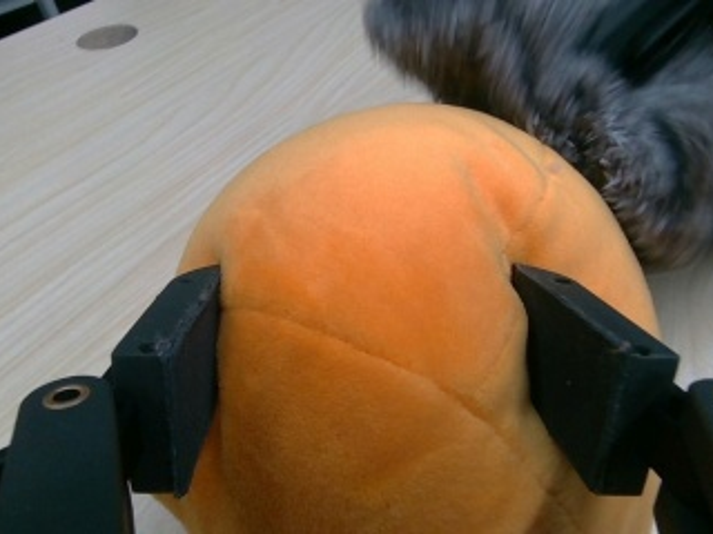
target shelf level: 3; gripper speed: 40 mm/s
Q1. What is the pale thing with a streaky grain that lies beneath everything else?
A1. A wood-grain tabletop

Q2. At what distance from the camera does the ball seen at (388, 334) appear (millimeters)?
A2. 81 mm

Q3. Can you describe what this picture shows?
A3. A black two-jawed gripper holds a rounded, soft orange object over a pale wood-grain surface, with something dark and furry behind it.

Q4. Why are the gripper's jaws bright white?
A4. They aren't white; the gripper's jaws are black.

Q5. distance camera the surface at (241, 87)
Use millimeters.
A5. 319 mm

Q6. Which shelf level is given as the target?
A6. The target shelf level is 3.

